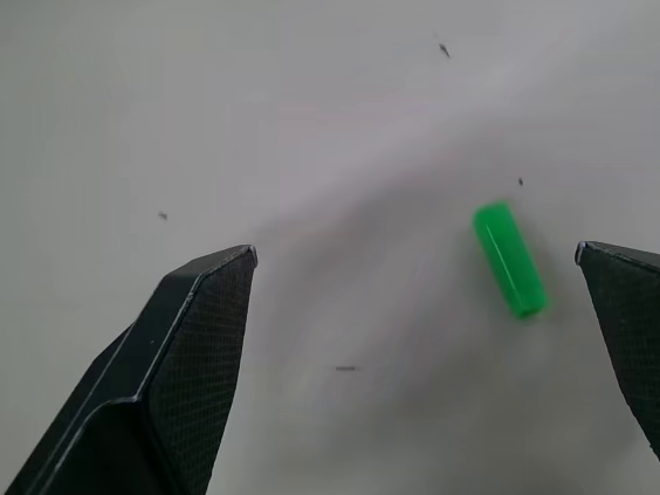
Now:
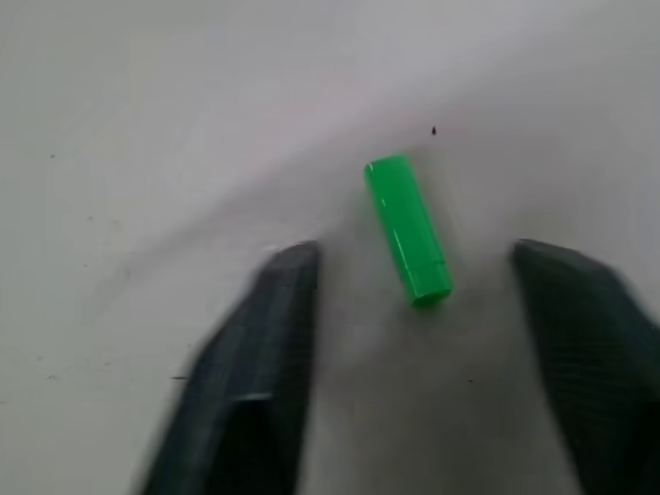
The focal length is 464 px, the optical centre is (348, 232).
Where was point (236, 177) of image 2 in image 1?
[360, 218]
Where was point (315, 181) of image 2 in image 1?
[423, 223]
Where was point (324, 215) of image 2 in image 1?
[432, 250]
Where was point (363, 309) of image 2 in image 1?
[469, 323]
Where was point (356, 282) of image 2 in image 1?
[462, 302]
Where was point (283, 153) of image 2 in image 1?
[396, 200]
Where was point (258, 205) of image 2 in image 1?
[379, 241]
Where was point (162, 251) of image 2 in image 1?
[306, 275]
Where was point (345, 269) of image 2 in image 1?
[452, 292]
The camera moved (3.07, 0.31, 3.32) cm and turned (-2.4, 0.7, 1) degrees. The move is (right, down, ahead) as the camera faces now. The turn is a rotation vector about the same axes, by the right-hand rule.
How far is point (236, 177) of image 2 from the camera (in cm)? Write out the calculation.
In image 1: (360, 218)
Lens distortion: small
With the camera's turn undone = (360, 218) rotated by (2.4, -0.7, -1) degrees = (354, 198)
Shift in x = 354 - 236 = 118 px
Pixels from centre = 354 - 348 = 6 px
Depth = (focal length * move right - pixels from centre * move ahead) / shift = (464 * 3.07 - 6 * 3.32) / 118 = (1424.48 - 19.92) / 118 = 1404.56 / 118 = 11.9 cm
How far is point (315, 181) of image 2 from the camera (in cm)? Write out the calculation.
In image 1: (423, 223)
Lens distortion: small
With the camera's turn undone = (423, 223) rotated by (2.4, -0.7, -1) degrees = (417, 202)
Shift in x = 417 - 315 = 102 px
Pixels from centre = 417 - 348 = 69 px
Depth = (focal length * move right - pixels from centre * move ahead) / shift = (464 * 3.07 - 69 * 3.32) / 102 = (1424.48 - 229.08) / 102 = 1195.4 / 102 = 11.7 cm
